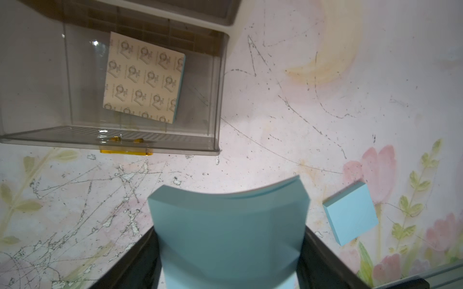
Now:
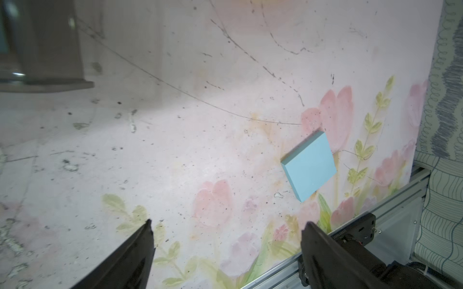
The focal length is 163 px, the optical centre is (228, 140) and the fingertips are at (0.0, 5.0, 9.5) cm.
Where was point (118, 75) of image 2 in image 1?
[216, 128]
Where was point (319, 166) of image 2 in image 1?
[359, 214]
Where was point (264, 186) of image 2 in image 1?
[306, 222]
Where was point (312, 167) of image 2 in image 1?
[352, 214]
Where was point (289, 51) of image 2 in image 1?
[335, 116]
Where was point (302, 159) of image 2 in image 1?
[343, 204]
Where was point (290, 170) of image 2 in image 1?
[331, 213]
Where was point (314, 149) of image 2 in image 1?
[355, 197]
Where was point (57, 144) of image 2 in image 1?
[174, 166]
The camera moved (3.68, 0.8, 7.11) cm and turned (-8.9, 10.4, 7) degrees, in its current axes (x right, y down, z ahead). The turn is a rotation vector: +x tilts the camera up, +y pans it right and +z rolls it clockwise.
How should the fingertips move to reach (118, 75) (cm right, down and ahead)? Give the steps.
Same point in image 1: (216, 128)
Lens distortion: small
Without the rotation = (216, 128) rotated by (8.9, -10.4, -7) degrees = (182, 105)
Parallax in x = 182 − 118 = 64 px
Pixels from centre = 182 − 228 = -46 px
Depth = (focal length × move right − pixels from centre × move ahead) / parallax = (163 × 3.68 − (-46) × 7.11) / 64 = (599.84 − (-327.06)) / 64 = 926.9 / 64 = 14.5 cm
Right of the camera ≈ -9.9 cm
Down from the camera ≈ -5.4 cm
From the fingertips = (right, down, depth) − fingertips = (-9.9, -5.4, 14.5) − (0.0, 5.0, 9.5) = (-9.9, -10.4, 5.0) cm
Between the fingers? no
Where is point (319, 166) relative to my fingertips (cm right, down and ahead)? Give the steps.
Same point in image 1: (359, 214)
Lens distortion: small
Without the rotation = (359, 214) rotated by (8.9, -10.4, -7) degrees = (317, 167)
Parallax in x = 317 − 319 = -2 px, too small to triangulate
Depth by eye ≈ 24.9 cm
Right of the camera ≈ 13.9 cm
Down from the camera ≈ 3.7 cm
From the fingertips = (right, down, depth) − fingertips = (13.9, 3.7, 24.9) − (0.0, 5.0, 9.5) = (13.9, -1.3, 15.4) cm
Between the fingers? no
